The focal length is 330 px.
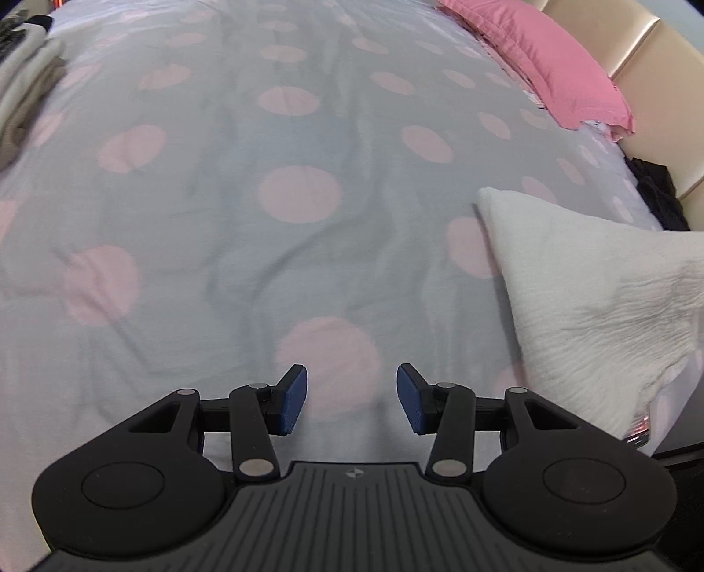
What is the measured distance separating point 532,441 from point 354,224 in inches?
8.96

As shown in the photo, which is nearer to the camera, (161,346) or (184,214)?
(161,346)

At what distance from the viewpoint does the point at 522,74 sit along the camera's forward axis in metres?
0.63

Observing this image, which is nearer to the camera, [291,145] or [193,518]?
[193,518]

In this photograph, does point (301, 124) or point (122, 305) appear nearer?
point (122, 305)

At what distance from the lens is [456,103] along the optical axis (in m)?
0.44

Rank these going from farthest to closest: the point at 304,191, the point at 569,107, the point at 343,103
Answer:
1. the point at 569,107
2. the point at 343,103
3. the point at 304,191

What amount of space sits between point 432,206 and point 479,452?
0.732 ft

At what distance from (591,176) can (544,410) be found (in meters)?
0.65

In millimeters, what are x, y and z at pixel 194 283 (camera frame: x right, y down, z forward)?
(-111, -6, 207)

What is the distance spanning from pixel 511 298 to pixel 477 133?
27.4cm

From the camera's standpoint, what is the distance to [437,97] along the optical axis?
426 millimetres

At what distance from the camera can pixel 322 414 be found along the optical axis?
19.6 centimetres

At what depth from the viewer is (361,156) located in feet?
1.01

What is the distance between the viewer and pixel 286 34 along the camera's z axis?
0.42 meters

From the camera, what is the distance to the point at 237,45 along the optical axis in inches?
14.56

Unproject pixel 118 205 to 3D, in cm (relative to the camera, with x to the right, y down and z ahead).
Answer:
(-19.6, -7.2, 21.2)

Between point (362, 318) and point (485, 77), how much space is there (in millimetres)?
651

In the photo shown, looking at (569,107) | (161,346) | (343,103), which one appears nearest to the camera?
(161,346)

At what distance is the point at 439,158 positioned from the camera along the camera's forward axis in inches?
13.65

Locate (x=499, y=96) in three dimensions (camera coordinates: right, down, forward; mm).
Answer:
(290, -395, 528)

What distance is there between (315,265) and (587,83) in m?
0.92

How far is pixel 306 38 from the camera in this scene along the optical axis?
1.403 ft
